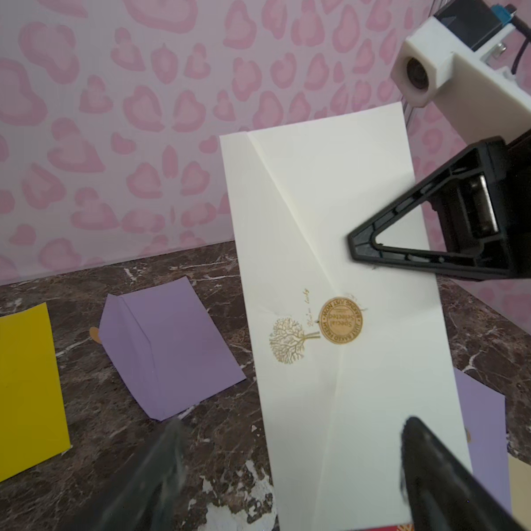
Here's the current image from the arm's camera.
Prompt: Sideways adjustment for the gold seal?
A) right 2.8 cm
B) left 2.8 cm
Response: A

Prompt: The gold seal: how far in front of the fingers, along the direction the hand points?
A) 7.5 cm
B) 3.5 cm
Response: A

